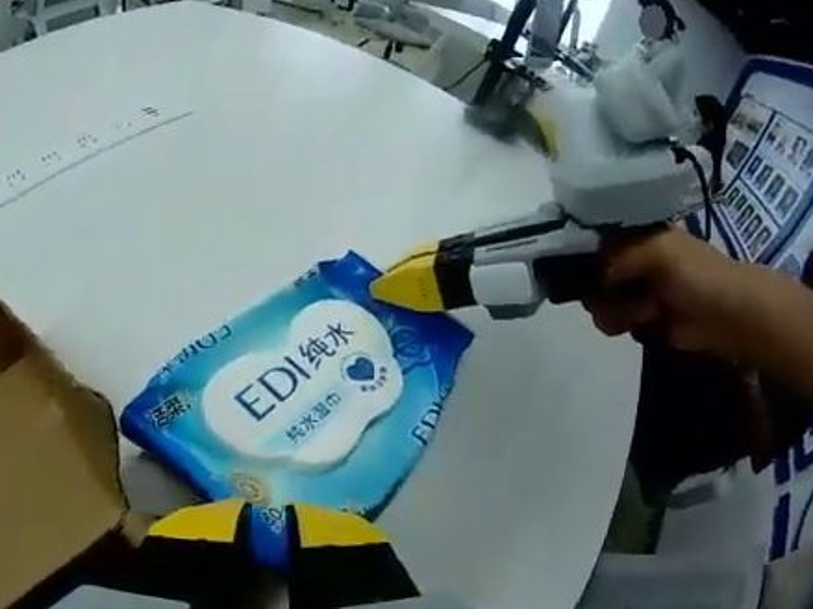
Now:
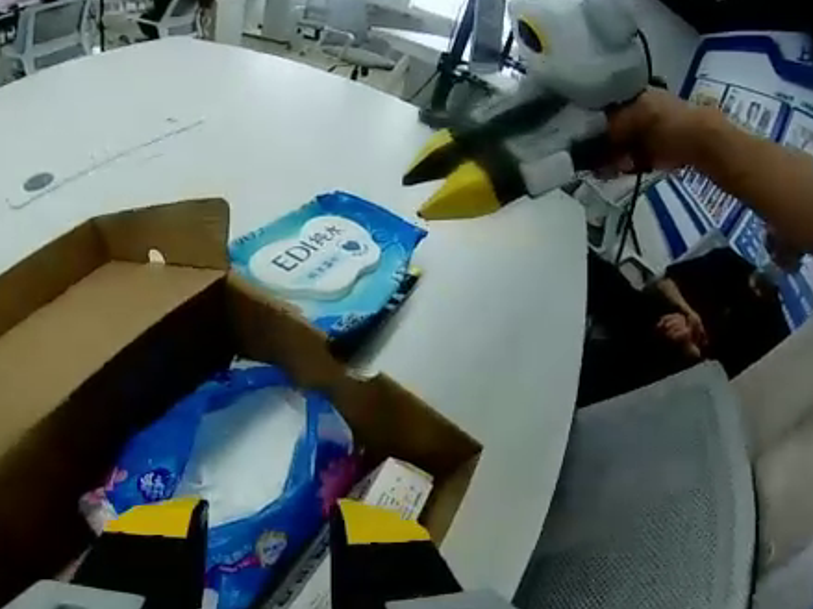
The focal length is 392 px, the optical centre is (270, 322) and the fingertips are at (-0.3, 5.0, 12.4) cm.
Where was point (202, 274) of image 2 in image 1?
[96, 499]
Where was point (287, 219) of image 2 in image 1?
[271, 307]
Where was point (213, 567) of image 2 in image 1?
out of view
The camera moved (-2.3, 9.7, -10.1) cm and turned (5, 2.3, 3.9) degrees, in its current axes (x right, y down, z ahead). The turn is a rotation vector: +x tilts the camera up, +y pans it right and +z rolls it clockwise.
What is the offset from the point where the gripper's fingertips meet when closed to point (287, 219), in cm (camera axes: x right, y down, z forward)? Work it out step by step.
In image 1: (271, 307)
Lens distortion: small
Without the rotation = (271, 307) rotated by (-5, -2.3, -3.9) degrees = (255, 342)
Shift in y = 342 - 219 = 123 px
Pixels from centre = 342 - 322 = 20 px
Depth = (focal length · move down - pixels from centre · move ahead) / shift = (392 · 9.7 - 20 · (-10.1)) / 123 = (3802.4 - (-202)) / 123 = 4004.4 / 123 = 32.6 cm
Right of the camera ≈ 1.5 cm
Down from the camera ≈ -8.8 cm
From the fingertips = (right, down, depth) - fingertips = (1.5, -8.8, 32.6) - (-0.3, 5.0, 12.4) = (1.8, -13.8, 20.2) cm
Between the fingers? no
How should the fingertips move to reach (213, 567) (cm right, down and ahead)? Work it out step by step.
In image 1: out of view, so can't triangulate
Estimated depth ≈ 15.2 cm
Right of the camera ≈ -2.6 cm
Down from the camera ≈ 11.1 cm
From the fingertips = (right, down, depth) - fingertips = (-2.6, 11.1, 15.2) - (-0.3, 5.0, 12.4) = (-2.3, 6.1, 2.8) cm
Between the fingers? no
